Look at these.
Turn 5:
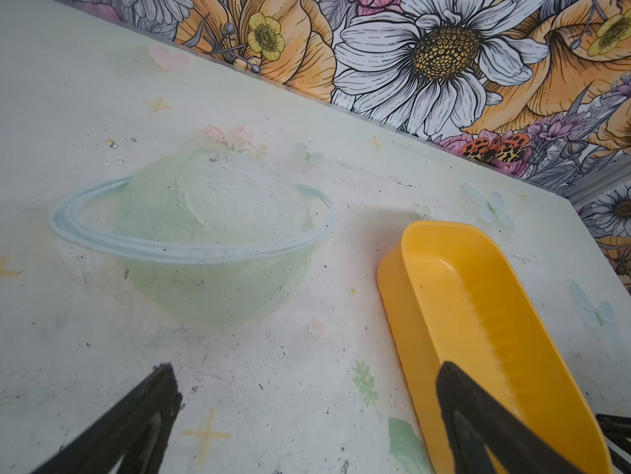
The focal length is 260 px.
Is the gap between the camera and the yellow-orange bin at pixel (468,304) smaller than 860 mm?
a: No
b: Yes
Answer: b
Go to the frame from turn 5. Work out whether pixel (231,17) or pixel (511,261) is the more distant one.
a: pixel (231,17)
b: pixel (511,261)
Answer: b
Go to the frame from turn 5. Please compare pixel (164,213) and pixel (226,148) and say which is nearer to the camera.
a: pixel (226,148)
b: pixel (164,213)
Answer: b
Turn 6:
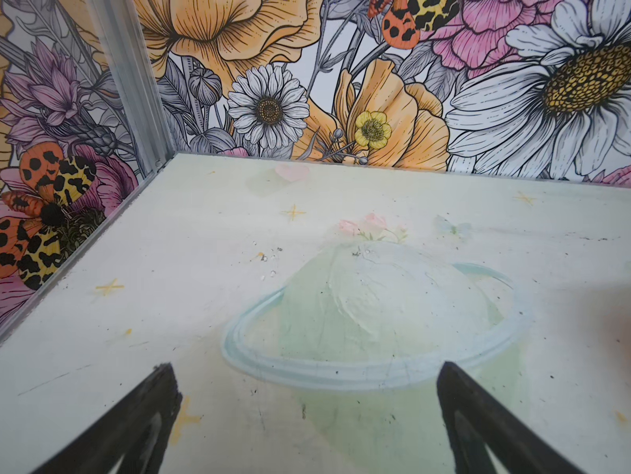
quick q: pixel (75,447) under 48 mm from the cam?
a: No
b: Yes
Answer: a
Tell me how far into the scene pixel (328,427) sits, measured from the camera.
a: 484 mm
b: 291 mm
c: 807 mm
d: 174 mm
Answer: d
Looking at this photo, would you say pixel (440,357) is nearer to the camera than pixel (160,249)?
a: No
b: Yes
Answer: b
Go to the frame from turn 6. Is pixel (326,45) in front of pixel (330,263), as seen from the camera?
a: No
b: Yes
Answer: a
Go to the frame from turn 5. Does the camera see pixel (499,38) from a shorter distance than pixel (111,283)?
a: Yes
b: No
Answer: b
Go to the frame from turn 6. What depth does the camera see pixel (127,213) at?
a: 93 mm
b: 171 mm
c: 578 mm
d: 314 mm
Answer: d
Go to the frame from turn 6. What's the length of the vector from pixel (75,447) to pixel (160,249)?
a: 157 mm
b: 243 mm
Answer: b
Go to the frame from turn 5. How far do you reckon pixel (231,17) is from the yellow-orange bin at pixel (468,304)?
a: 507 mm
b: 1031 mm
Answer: a
